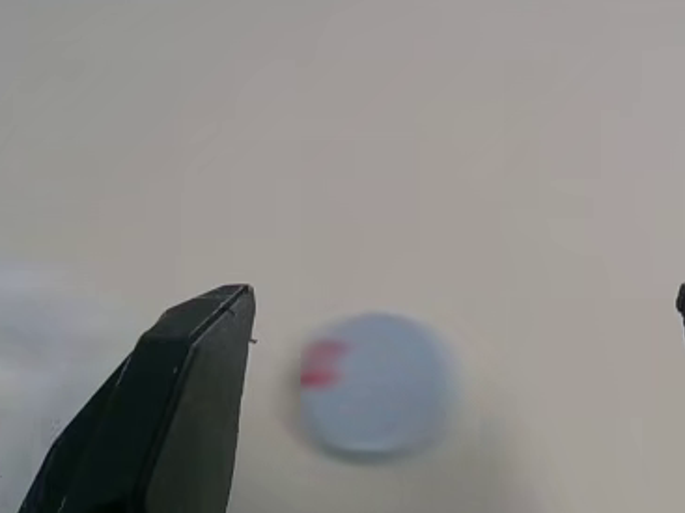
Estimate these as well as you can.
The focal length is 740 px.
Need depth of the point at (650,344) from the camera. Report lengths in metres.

0.236

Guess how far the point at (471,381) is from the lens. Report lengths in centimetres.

23.8

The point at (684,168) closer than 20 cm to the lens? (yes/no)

No

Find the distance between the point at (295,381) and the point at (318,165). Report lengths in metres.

0.108

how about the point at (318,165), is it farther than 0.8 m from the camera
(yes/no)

No

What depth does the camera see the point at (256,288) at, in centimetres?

28.0

